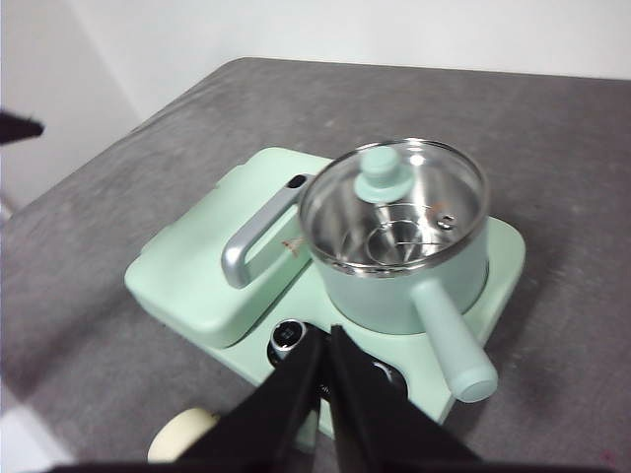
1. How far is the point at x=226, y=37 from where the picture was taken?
I'd estimate 1081 millimeters.
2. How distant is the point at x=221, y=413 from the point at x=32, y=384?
Around 254 millimeters, point to point.
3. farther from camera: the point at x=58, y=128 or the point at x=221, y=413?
The point at x=58, y=128 sits farther back.
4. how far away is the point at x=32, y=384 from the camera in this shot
Roughly 516 millimeters.
